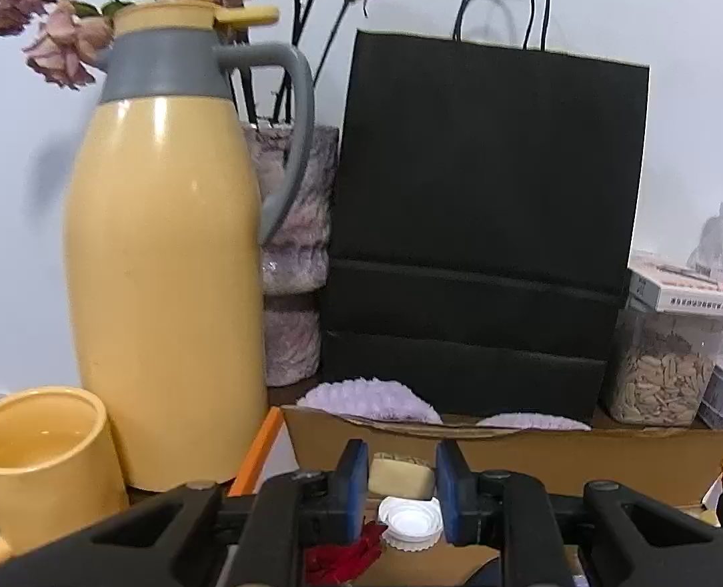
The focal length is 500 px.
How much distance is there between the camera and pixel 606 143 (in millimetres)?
353

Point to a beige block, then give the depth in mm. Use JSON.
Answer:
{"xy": [401, 477], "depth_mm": 128}

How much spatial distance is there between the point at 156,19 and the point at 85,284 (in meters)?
0.163

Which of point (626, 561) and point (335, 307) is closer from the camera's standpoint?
point (626, 561)

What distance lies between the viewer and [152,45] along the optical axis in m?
0.250

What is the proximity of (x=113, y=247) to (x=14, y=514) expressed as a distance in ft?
0.516

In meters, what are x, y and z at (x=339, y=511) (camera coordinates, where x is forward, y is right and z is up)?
(0.095, -0.005, -0.044)

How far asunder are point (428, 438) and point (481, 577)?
0.303ft

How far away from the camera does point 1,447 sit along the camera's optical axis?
0.766ft

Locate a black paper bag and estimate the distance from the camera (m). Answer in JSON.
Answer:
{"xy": [488, 226], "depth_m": 0.394}

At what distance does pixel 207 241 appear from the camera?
0.275 metres

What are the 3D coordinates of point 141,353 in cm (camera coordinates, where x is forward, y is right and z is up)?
(27.0, -13.0, -3.3)

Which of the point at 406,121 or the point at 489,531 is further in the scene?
the point at 406,121

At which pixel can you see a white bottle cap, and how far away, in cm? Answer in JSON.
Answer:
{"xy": [409, 523], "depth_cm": 26.3}

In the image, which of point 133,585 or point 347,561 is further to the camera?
point 347,561

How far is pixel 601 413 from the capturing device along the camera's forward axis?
1.410 feet

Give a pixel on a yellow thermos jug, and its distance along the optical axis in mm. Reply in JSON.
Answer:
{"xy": [168, 266], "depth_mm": 265}

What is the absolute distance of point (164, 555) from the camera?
6.6cm

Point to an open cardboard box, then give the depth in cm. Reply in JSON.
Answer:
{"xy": [508, 441], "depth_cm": 27.6}

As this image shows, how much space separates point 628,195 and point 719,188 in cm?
20.9

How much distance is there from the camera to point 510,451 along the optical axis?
278 mm

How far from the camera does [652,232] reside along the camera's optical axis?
473mm

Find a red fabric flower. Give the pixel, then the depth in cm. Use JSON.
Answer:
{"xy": [345, 557], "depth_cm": 19.9}
